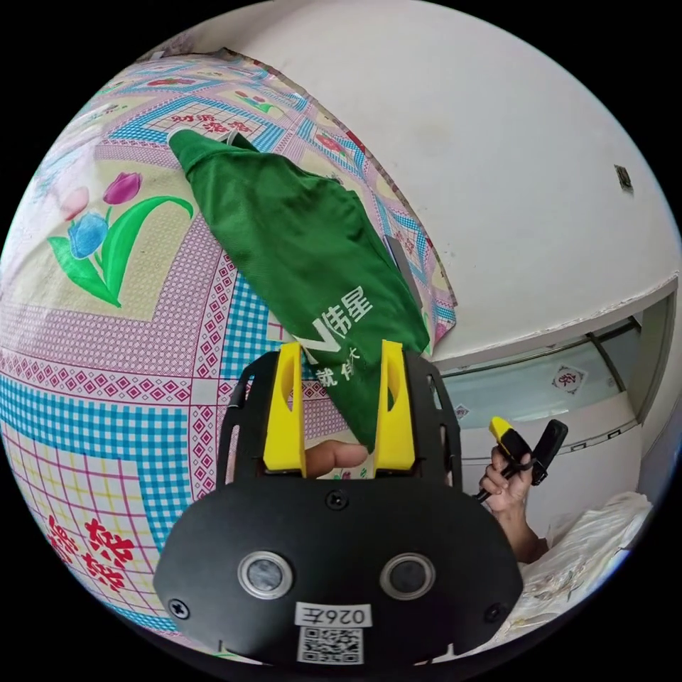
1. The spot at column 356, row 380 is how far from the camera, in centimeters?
24.5 centimeters
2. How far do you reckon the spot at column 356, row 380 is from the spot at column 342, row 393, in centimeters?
2.5 centimeters
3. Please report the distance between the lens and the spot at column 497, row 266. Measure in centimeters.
56.7 centimeters
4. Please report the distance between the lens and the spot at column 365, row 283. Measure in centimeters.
29.1 centimeters
